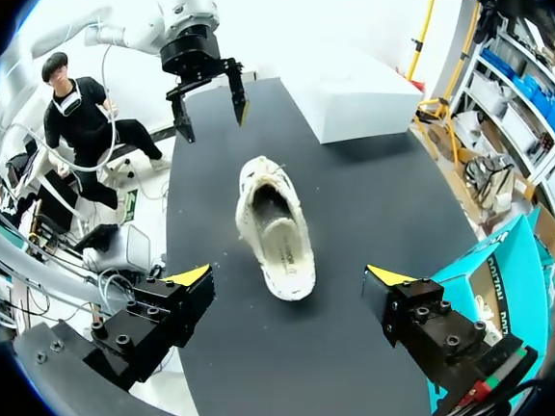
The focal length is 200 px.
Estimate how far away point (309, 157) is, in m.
0.450
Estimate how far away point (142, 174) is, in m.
1.367
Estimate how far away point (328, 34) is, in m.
1.153
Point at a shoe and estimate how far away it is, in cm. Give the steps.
Position in the image: (275, 224)
Edges: (243, 239), (305, 220)
Size in the image = √((305 − 243)² + (239 − 220)²) = 65 px
True size ≈ 8.6 cm
Distance = focal length × true size ÷ size in the image = 200 × 8.6 ÷ 65 = 26.5 cm
